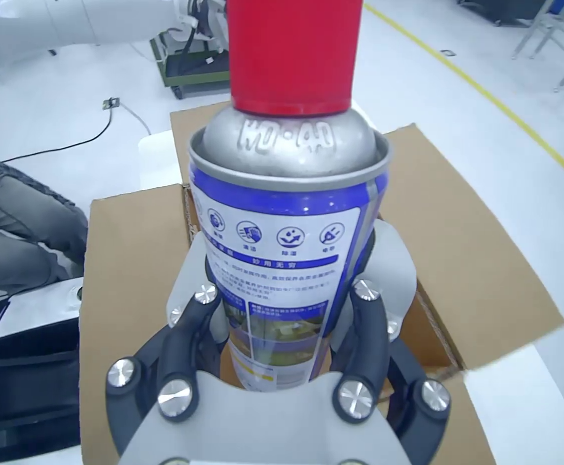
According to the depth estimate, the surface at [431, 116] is 1.74 m from the camera.
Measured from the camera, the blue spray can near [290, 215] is 0.06 m away.
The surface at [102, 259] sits 0.26 m from the camera.
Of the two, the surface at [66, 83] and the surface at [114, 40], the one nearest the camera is the surface at [114, 40].
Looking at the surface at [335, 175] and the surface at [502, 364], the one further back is the surface at [502, 364].
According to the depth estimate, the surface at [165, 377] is 0.06 m from the camera.
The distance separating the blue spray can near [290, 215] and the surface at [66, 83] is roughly 2.57 m.
